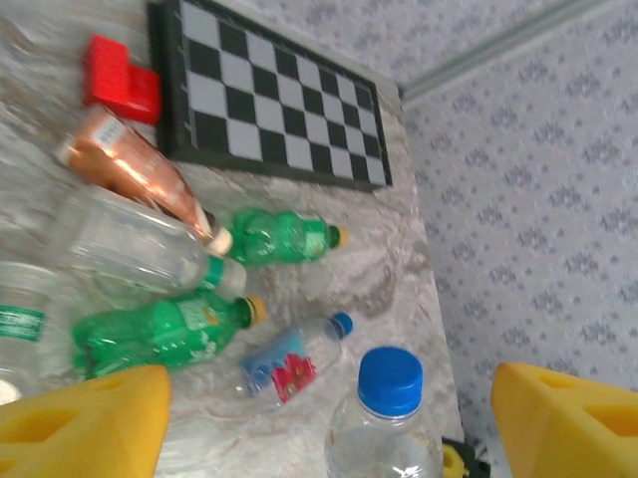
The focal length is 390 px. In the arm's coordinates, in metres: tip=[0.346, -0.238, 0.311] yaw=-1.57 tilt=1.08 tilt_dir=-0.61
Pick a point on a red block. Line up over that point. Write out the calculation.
Red block: pixel (121, 79)
Going straight down, the gripper lands at: (40, 384)
Error right in the picture ≈ -0.003 m
Error up in the picture ≈ 0.254 m
Picture right, in the arm's axes = (cos(yaw), sin(yaw)) = (cos(-1.57), sin(-1.57)) = (0.001, -1.000)
Picture up, in the arm's axes = (-sin(yaw), cos(yaw)) = (1.000, 0.001)
Move = error right × picture right + error up × picture up = -0.003 × (0.001, -1.000) + 0.254 × (1.000, 0.001) = (0.254, 0.003) m
New position = tip + move = (0.346, -0.238) + (0.254, 0.003) = (0.600, -0.235) m
Length of the move = √(0.254² + 0.003²) = 0.254 m
Lined up before the move (within 0.02 m)? 0.254 ≥ 0.02, so no
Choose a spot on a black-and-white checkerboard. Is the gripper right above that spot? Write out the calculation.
Black-and-white checkerboard: pixel (280, 100)
Going straight down, the gripper lands at: (40, 384)
Error right in the picture ≈ 0.165 m
Error up in the picture ≈ 0.324 m
Picture right, in the arm's axes = (cos(yaw), sin(yaw)) = (cos(-1.57), sin(-1.57)) = (0.001, -1.000)
Picture up, in the arm's axes = (-sin(yaw), cos(yaw)) = (1.000, 0.001)
Move = error right × picture right + error up × picture up = 0.165 × (0.001, -1.000) + 0.324 × (1.000, 0.001) = (0.324, -0.165) m
New position = tip + move = (0.346, -0.238) + (0.324, -0.165) = (0.670, -0.403) m
Length of the move = √(0.324² + (-0.165)²) = 0.364 m
Lined up (within 0.02 m)? 0.364 ≥ 0.02, so no
